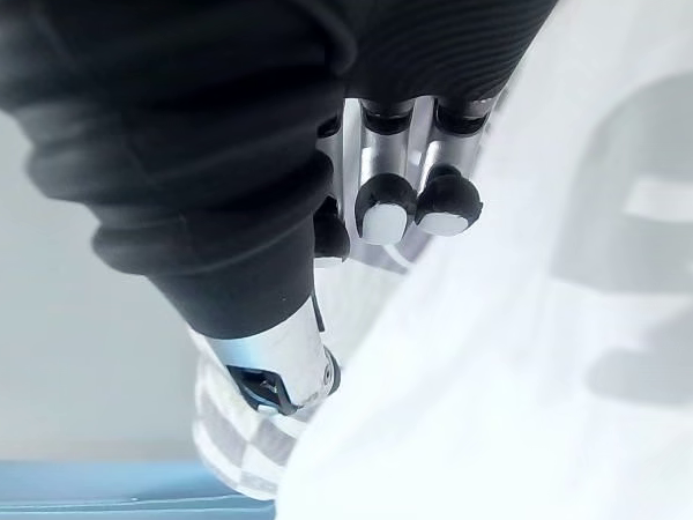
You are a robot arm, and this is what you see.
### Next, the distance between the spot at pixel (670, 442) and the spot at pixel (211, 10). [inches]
Around 8.3 in.

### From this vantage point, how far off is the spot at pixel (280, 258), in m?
Around 0.062 m.

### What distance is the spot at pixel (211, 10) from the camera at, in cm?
Around 4.3 cm.

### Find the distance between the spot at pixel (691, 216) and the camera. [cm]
Around 15.4 cm.

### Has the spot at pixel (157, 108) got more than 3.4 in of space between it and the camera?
Nope.

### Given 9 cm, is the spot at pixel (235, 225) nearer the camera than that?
Yep.

